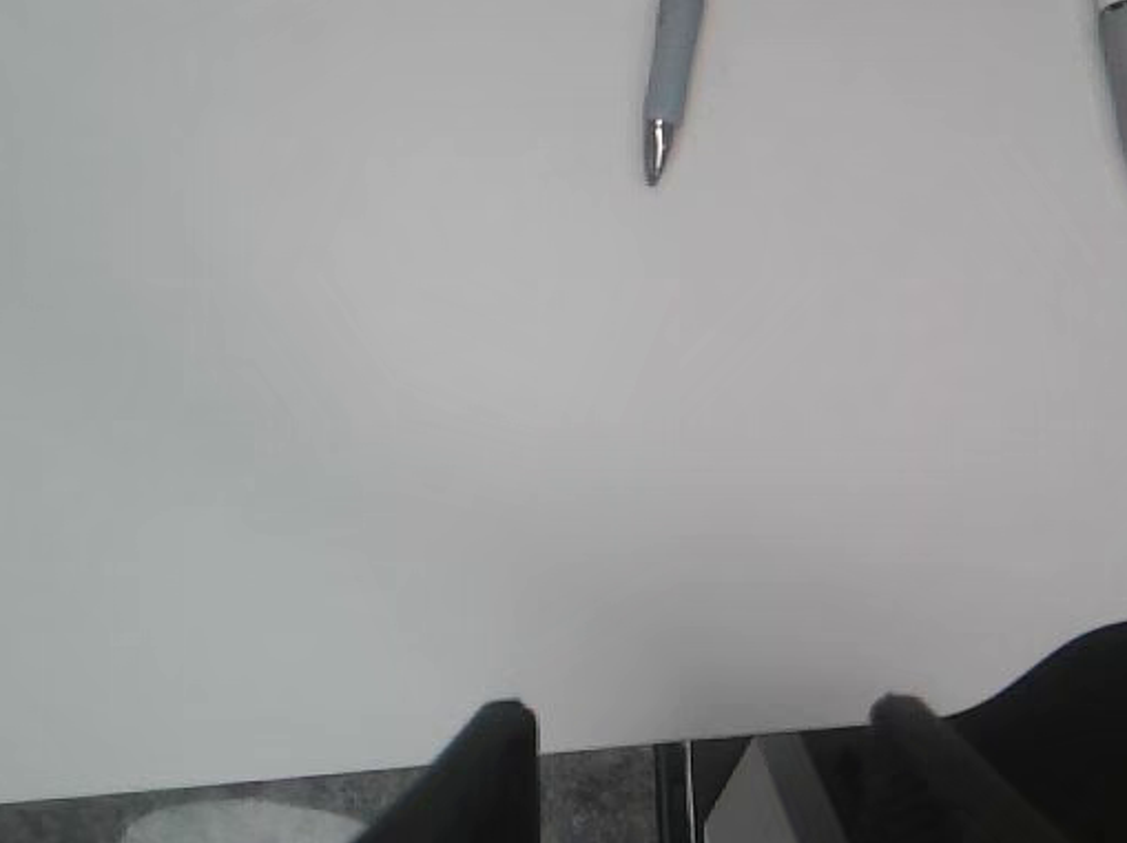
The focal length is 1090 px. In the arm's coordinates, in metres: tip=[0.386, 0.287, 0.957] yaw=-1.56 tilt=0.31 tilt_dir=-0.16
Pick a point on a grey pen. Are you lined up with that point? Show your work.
Grey pen: at (667, 100)
Spot straight below the gripper: (655, 564)
Error right in the image ≈ 0.001 m
Error up in the image ≈ 0.126 m
Image right, in the arm's axes = (cos(yaw), sin(yaw)) = (cos(-1.56), sin(-1.56)) = (0.011, -1.000)
Image up, in the arm's axes = (-sin(yaw), cos(yaw)) = (1.000, 0.011)
Move = error right × image right + error up × image up = 0.001 × (0.011, -1.000) + 0.126 × (1.000, 0.011) = (0.126, 0.000) m
Goal = tip + move = (0.386, 0.287) + (0.126, 0.000) = (0.512, 0.287) m
Distance to move = √(0.126² + 0.000²) = 0.126 m
Lined up (within 0.02 m)? 0.126 ≥ 0.02, so no
